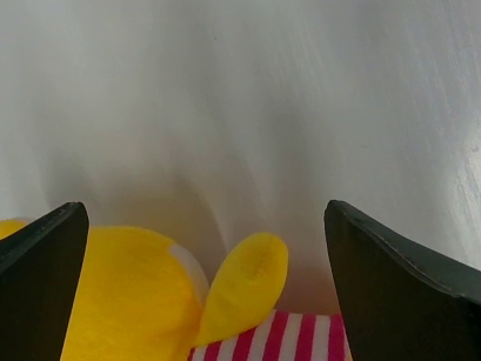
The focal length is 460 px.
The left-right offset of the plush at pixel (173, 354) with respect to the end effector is 11 millimeters left.
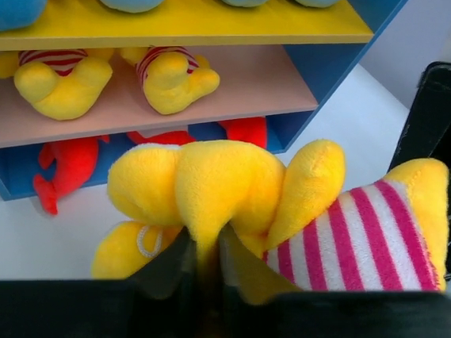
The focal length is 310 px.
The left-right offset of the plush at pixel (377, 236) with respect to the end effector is 64 millimeters right.
